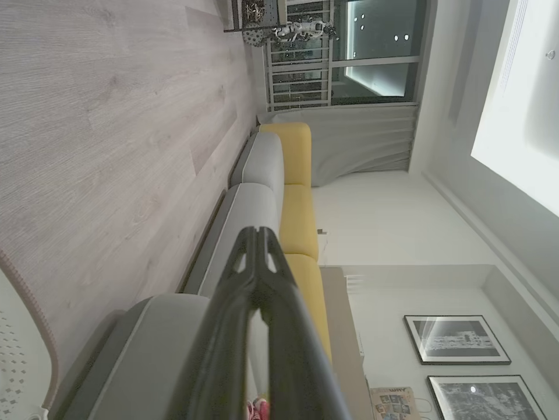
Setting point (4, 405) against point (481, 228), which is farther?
point (481, 228)

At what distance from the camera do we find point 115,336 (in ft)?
2.086

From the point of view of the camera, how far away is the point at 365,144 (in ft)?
12.773

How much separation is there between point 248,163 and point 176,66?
105.9 cm

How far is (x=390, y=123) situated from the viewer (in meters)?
3.804

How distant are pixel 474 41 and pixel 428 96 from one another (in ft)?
2.367

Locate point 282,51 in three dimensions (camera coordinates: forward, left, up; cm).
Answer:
(360.0, -3.8, 204.2)

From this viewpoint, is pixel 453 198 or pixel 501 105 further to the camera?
pixel 453 198

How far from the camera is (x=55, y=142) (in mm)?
556

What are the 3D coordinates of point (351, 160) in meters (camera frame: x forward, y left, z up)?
(3.965, -0.980, 0.683)

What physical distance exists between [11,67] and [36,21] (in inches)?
4.97

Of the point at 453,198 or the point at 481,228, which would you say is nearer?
the point at 481,228

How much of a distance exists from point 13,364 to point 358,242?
2.722 meters

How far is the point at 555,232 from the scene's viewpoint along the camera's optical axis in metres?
2.243

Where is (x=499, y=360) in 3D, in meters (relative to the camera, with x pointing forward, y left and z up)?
(2.087, -1.584, -1.080)

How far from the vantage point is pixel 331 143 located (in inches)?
152.14

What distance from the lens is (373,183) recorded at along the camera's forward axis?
391.4cm

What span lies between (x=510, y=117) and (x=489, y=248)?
4.338ft

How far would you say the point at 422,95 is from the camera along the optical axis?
11.820 feet

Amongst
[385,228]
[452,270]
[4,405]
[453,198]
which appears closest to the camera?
[4,405]

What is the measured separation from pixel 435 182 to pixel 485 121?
101.1 centimetres

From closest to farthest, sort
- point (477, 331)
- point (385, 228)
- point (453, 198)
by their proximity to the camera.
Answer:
point (477, 331), point (385, 228), point (453, 198)

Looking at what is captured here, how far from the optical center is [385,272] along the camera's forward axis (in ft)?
8.493
